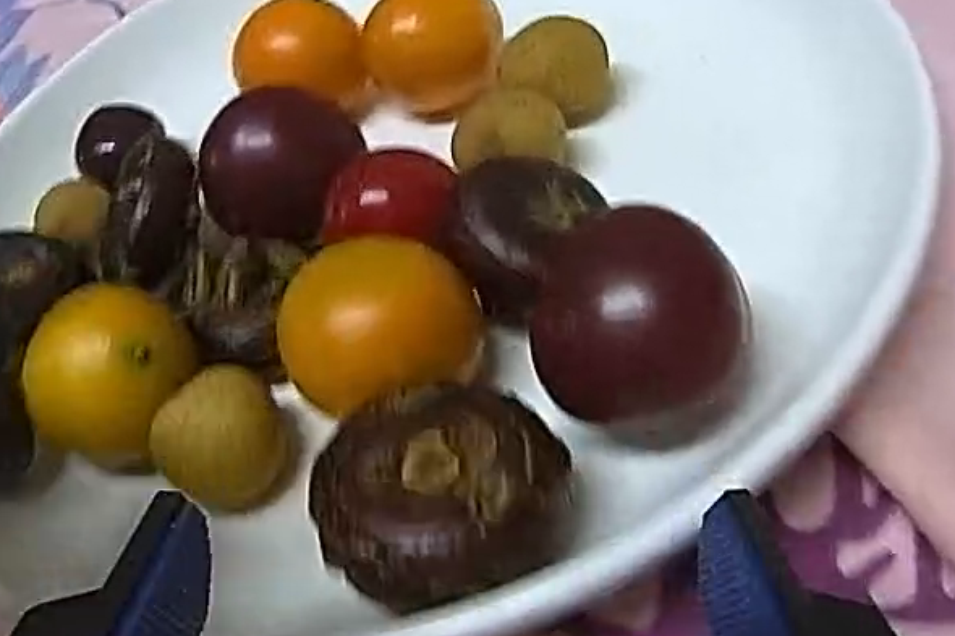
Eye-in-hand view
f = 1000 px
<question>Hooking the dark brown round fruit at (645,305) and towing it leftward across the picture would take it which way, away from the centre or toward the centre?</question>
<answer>Toward the centre.</answer>
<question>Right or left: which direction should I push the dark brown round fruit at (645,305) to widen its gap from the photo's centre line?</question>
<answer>Right.</answer>
